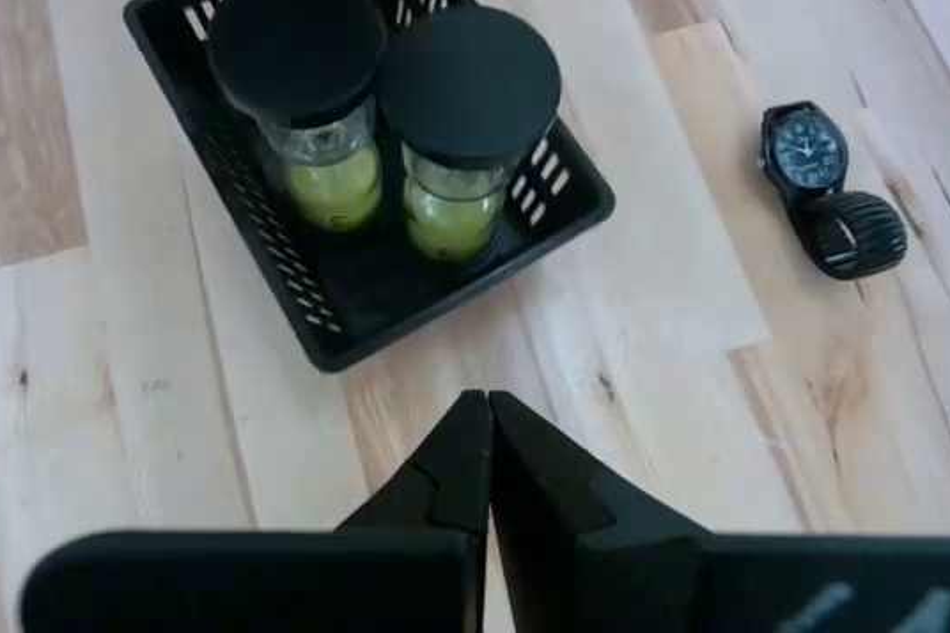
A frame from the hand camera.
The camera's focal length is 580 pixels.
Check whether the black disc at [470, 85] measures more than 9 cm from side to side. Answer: no
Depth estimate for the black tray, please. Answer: 23.6 cm
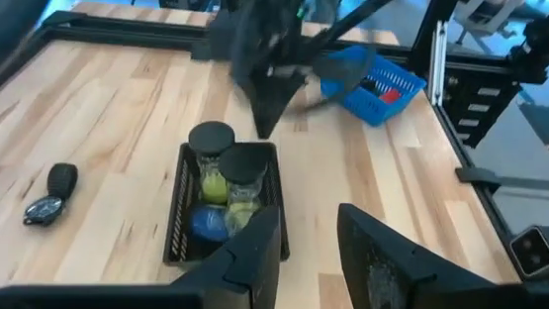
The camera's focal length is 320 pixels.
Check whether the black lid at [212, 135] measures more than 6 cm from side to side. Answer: no
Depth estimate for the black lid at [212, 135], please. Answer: 32.5 cm
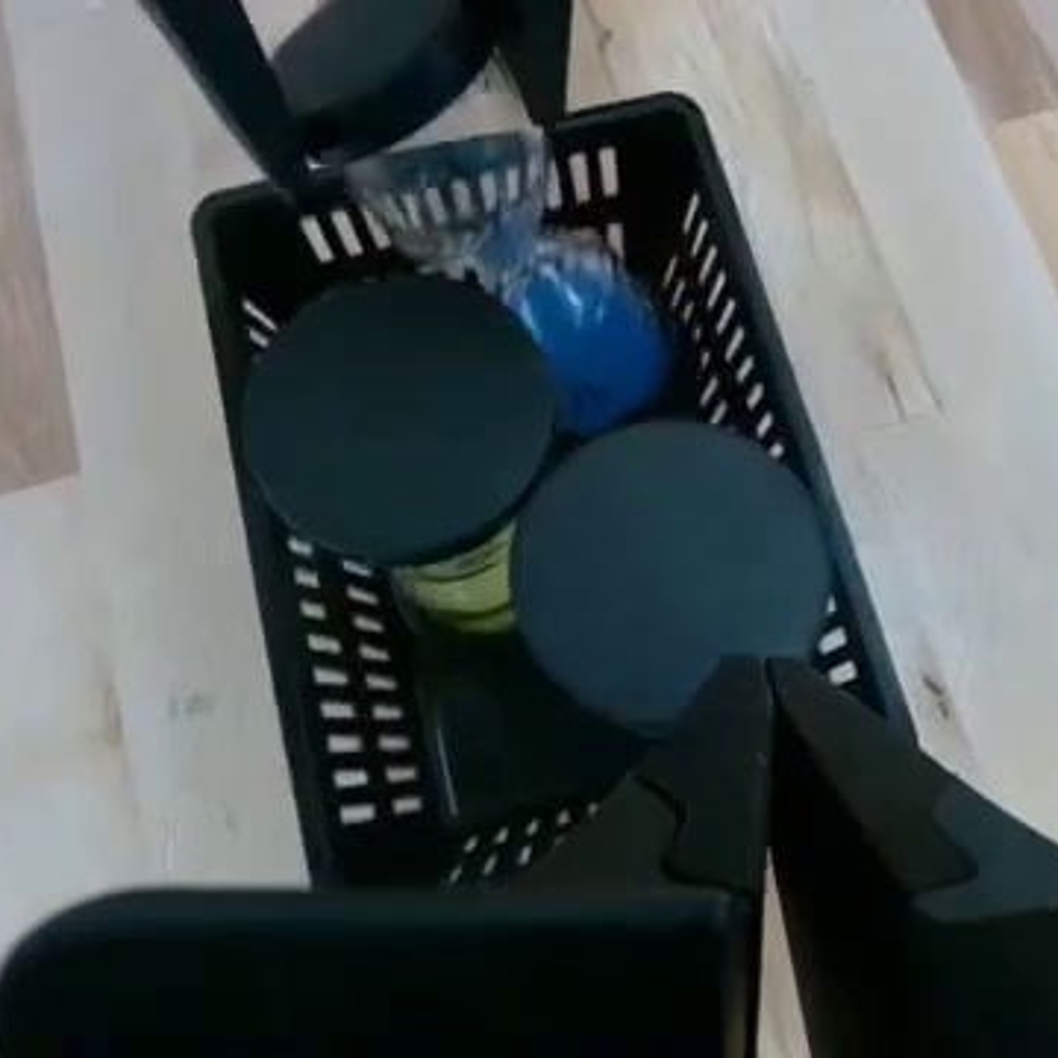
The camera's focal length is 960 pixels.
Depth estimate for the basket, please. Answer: 23.0 cm
